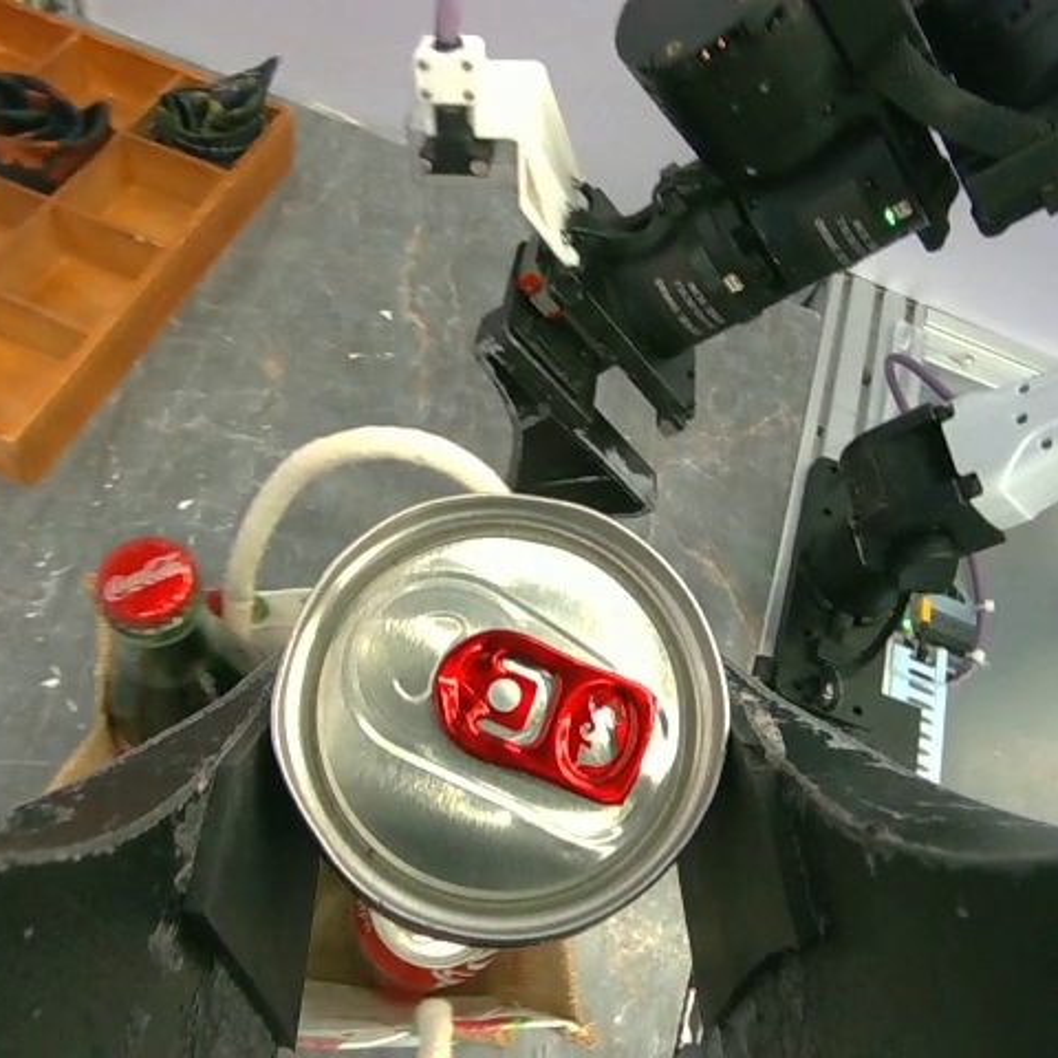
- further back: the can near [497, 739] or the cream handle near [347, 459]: cream handle
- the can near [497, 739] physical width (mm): 51
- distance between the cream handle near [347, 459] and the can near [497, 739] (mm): 190
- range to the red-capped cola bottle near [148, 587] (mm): 238
